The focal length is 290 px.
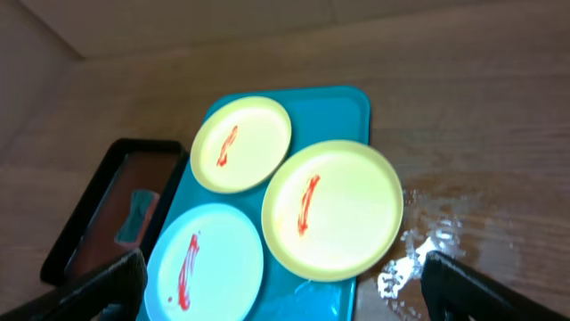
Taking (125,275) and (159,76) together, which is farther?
(159,76)

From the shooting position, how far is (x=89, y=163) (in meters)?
0.64

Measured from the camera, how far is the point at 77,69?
0.90m

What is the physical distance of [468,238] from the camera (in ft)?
1.07

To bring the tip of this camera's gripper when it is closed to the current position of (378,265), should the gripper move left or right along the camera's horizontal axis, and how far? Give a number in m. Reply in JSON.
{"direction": "right", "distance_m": 0.115}

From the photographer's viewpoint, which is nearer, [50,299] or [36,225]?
[50,299]

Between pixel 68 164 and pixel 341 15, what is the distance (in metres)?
0.69

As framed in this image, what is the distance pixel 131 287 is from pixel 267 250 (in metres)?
0.33

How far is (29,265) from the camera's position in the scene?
1.763 feet

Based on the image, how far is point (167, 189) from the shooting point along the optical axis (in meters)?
0.48

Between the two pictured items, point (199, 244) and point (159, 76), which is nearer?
point (199, 244)

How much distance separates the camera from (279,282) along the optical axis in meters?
0.37

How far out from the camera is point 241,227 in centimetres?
42.5

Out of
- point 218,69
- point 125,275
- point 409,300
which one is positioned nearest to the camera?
point 125,275

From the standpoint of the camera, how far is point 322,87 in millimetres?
504

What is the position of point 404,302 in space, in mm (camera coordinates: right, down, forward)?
(135, 158, 316)

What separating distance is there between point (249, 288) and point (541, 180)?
0.37 metres

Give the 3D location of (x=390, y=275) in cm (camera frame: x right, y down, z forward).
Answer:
(12.5, 13.4, 33.3)

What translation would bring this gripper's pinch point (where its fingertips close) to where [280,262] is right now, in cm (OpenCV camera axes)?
(-0.2, 9.7, 27.5)

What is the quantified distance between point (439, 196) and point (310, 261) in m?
0.18

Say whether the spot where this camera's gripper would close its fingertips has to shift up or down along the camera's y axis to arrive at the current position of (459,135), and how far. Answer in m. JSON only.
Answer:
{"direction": "up", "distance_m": 0.067}

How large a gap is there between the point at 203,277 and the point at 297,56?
438mm

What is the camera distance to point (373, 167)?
39.8cm

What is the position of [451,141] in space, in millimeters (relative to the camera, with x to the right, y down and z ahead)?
(230, -24, 390)

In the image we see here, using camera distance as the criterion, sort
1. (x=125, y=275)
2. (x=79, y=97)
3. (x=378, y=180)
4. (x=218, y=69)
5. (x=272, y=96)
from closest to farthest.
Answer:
(x=125, y=275) < (x=378, y=180) < (x=272, y=96) < (x=218, y=69) < (x=79, y=97)

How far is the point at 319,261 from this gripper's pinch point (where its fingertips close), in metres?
0.29

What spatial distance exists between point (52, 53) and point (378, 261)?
104.1 cm
